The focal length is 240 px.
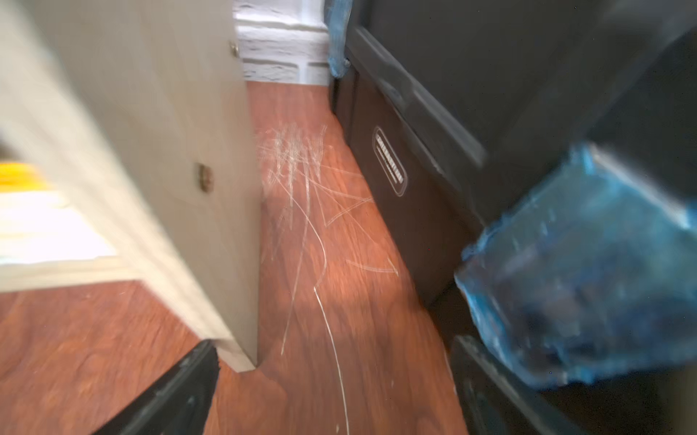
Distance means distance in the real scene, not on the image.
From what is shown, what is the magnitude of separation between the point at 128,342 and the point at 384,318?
0.155 m

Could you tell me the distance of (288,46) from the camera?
362 millimetres

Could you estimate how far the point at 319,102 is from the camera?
13.56 inches

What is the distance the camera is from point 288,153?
0.262 meters

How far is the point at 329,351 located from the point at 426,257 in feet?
0.267

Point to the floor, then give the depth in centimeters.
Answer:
(302, 211), 21.6 centimeters

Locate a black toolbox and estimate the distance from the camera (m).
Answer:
(452, 95), 0.116 m

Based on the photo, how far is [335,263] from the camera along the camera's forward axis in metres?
0.188

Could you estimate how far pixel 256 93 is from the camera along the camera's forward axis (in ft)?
1.104

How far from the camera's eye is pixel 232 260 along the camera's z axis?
10.7 cm

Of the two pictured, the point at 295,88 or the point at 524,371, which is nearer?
the point at 524,371

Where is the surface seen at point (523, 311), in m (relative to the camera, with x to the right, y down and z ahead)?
(0.063, 0.030, 0.083)

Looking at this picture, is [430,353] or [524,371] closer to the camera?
[524,371]

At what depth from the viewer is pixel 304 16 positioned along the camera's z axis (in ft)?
1.128

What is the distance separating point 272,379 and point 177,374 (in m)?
0.079

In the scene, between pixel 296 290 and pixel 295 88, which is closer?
pixel 296 290

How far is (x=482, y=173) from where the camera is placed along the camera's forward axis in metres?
0.097

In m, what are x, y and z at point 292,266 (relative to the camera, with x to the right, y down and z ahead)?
(-0.035, 0.035, 0.182)

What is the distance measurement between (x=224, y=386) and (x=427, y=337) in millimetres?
125
